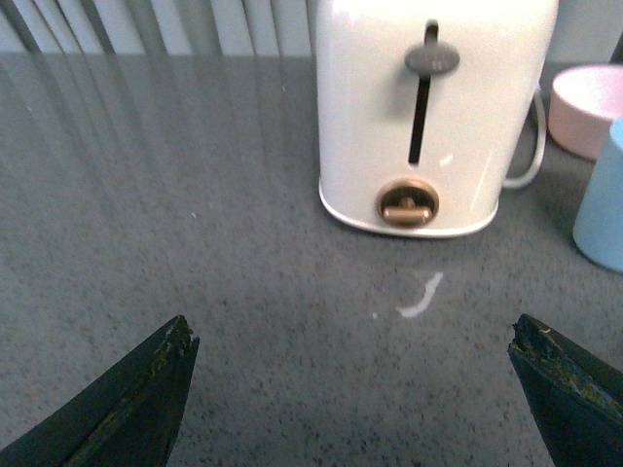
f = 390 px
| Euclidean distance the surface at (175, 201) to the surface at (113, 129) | 7 inches |
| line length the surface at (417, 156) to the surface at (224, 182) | 7 inches |
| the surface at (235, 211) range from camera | 13 inches |
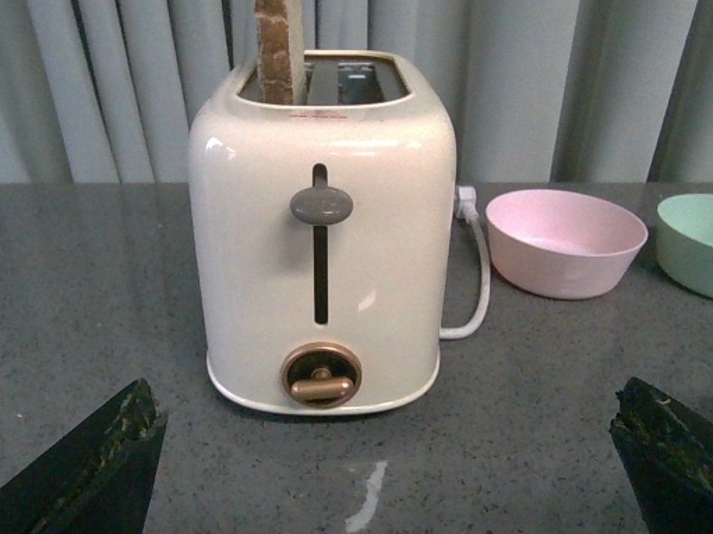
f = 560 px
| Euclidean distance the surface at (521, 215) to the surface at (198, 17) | 14 inches |
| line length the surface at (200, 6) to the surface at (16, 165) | 11 inches |
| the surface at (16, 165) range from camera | 23 inches |
